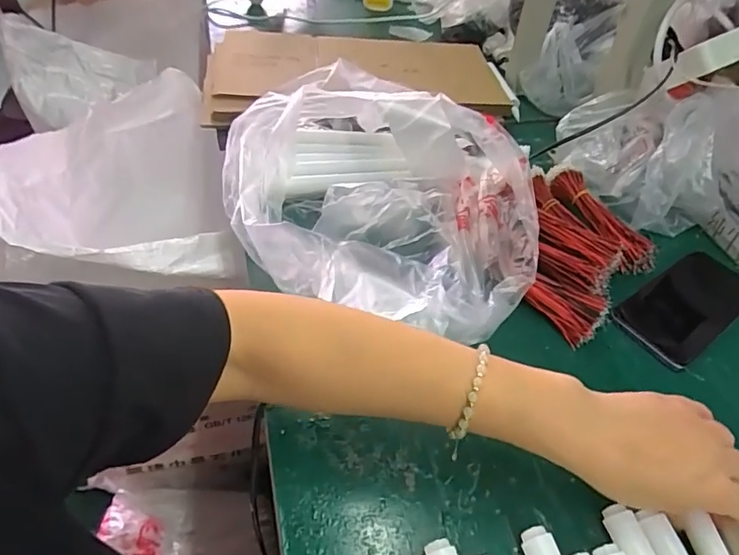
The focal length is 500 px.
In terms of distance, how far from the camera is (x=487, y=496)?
1.097 feet

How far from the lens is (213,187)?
75.3cm

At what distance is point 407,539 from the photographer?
1.028 feet

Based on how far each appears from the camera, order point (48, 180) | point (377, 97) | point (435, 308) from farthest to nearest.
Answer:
1. point (48, 180)
2. point (377, 97)
3. point (435, 308)

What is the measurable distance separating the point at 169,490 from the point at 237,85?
742mm

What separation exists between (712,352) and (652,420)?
0.601 ft

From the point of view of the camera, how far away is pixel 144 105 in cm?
65.2

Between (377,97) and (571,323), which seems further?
(377,97)

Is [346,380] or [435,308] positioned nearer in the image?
[346,380]

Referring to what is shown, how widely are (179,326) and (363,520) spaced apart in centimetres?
17.1

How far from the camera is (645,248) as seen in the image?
468 millimetres

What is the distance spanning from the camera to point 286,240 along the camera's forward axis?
40.4 centimetres

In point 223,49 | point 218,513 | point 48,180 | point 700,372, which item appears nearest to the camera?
point 700,372

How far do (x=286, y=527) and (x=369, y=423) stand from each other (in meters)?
0.087

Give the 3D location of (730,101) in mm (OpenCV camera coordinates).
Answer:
(337, -164, 452)

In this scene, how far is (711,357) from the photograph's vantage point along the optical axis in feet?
1.376

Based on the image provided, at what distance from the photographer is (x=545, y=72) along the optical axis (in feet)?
2.195

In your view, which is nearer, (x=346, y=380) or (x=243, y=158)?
(x=346, y=380)

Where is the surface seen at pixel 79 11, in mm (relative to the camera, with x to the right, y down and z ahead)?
(-640, -588, 1105)

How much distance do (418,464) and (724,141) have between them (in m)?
0.426

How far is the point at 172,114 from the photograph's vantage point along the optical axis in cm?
66.9

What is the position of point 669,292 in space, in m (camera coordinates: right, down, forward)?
(0.357, 0.018, 0.585)

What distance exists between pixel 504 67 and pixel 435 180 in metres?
0.364
